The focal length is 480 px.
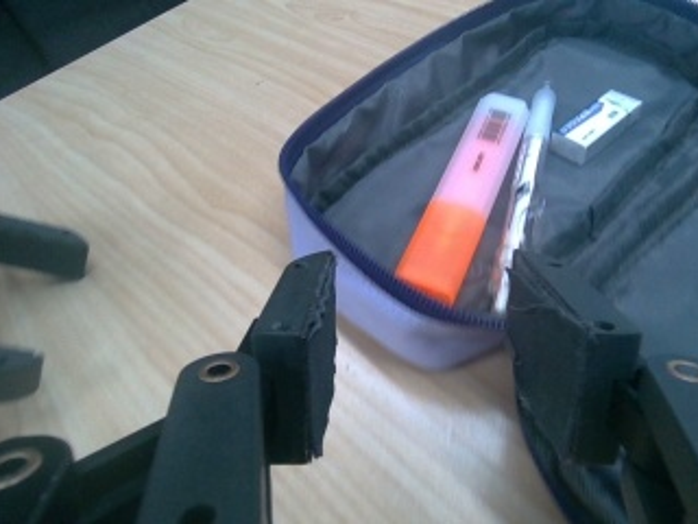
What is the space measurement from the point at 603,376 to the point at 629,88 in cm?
21.4

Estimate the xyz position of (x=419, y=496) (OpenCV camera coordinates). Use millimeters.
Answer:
(22, 74, 147)

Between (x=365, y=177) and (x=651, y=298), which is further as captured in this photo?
(x=365, y=177)

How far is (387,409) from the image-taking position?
0.167 m

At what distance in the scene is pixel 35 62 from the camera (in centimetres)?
99.5

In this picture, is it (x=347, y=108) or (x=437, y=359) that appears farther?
(x=347, y=108)

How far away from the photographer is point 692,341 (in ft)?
0.400

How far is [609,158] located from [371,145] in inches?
4.25

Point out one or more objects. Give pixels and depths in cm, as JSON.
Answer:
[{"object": "highlighter", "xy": [472, 197], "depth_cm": 19.1}]

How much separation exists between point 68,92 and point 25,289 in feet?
0.645

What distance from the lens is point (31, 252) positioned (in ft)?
0.750

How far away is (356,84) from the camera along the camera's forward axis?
0.217 meters

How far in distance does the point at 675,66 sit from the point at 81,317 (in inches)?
12.33

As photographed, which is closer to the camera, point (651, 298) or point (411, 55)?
point (651, 298)

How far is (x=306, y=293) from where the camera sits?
0.084 metres

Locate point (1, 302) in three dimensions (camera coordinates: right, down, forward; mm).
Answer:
(-170, 20, 244)

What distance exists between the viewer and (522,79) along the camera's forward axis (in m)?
0.240

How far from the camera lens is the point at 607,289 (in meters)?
0.130
